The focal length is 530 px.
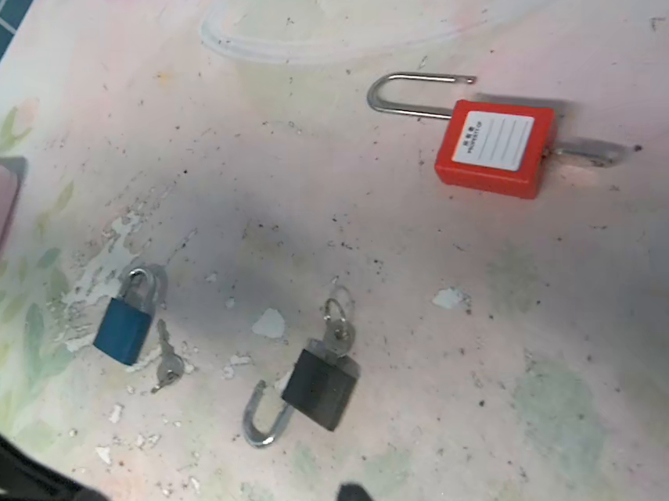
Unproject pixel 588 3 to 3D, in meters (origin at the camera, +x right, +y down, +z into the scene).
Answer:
(0.128, -0.124, 0.310)

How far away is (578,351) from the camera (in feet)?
0.869

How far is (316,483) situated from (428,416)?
0.217 feet

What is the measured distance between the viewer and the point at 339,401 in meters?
0.282

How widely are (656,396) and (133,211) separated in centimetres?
32.3

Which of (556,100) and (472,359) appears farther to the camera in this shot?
(556,100)

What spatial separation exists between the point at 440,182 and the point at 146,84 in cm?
26.6

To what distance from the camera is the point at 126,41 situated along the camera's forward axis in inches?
18.03

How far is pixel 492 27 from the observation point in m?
0.325

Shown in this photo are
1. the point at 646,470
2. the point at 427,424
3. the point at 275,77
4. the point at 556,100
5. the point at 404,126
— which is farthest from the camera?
the point at 275,77

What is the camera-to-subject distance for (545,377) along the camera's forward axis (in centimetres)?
26.6

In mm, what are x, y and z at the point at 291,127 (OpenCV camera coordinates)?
(-31, -78, 357)

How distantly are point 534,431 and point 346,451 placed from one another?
0.281 feet

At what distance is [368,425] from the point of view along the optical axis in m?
0.286

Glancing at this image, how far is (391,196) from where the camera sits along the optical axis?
317mm

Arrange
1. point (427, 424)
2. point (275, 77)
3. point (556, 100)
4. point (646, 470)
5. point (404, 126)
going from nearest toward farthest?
1. point (646, 470)
2. point (427, 424)
3. point (556, 100)
4. point (404, 126)
5. point (275, 77)

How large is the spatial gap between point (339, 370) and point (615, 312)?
0.123m

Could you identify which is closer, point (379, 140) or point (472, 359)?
point (472, 359)

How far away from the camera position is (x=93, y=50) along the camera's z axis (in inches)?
18.70

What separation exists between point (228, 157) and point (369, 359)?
16.5 centimetres

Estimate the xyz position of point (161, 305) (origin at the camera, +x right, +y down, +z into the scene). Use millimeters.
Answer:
(-121, 37, 354)

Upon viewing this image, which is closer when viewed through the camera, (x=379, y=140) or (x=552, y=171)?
(x=552, y=171)

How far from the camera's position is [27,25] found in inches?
21.44
